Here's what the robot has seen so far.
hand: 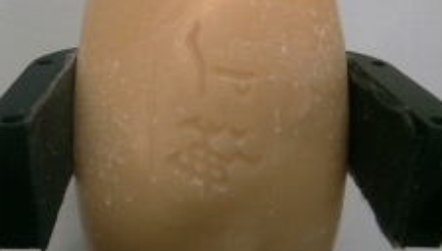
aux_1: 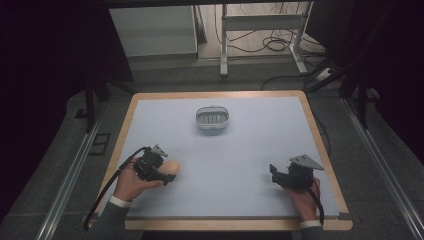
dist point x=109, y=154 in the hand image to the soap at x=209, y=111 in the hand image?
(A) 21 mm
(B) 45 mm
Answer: A
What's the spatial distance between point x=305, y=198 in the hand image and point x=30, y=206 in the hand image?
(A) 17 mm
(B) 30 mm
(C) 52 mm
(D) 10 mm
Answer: C
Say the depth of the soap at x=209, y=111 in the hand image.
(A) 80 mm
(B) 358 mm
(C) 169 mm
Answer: A
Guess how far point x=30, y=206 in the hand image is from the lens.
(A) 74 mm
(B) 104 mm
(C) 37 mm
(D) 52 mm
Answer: A
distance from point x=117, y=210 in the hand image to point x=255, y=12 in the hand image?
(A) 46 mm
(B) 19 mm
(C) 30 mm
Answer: A
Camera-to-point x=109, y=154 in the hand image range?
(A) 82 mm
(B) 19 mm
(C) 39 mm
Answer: A
